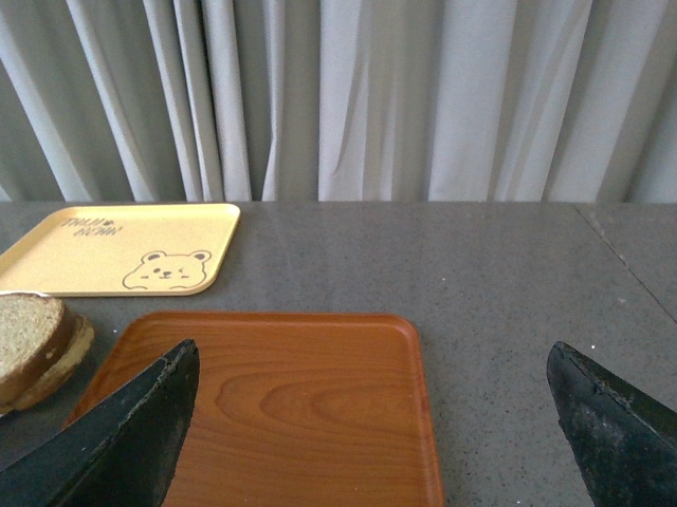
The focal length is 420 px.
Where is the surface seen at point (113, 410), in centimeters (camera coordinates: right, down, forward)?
(-3.9, 2.6, 7.2)

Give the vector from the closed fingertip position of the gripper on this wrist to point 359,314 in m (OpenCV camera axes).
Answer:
(0.014, 0.038, 0.357)

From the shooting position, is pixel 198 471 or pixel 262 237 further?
pixel 262 237

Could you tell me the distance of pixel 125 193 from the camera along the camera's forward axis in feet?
2.458

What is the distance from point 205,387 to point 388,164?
0.438 metres

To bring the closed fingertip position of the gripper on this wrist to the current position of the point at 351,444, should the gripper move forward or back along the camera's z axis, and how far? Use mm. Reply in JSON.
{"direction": "forward", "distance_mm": 240}

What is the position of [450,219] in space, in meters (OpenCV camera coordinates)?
(0.172, -0.061, 0.654)

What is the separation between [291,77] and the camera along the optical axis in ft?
1.991

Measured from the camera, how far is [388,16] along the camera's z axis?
21.28 inches

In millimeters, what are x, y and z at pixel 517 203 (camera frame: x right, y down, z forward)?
(296, -91, 695)

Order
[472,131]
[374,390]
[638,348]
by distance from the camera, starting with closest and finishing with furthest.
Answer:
[374,390] < [638,348] < [472,131]

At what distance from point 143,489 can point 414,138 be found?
64.6 cm

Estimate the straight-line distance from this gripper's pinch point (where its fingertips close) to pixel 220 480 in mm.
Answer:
279

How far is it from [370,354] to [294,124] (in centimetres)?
39.2

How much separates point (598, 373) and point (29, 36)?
2.576ft

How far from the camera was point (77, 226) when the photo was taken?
2.136ft

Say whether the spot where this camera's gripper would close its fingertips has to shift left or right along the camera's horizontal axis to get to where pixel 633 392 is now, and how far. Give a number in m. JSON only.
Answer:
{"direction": "right", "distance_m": 0.047}

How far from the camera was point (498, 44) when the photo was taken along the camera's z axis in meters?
0.536

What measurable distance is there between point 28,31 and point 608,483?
2.612 feet

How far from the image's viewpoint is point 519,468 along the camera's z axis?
32.5 cm

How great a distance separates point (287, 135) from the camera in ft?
2.158

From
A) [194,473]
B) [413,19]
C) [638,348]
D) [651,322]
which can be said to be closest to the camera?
[194,473]

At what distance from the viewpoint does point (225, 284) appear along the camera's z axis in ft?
1.716

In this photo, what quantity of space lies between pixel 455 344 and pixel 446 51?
0.398 m

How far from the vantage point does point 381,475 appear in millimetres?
318

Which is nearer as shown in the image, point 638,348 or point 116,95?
point 638,348
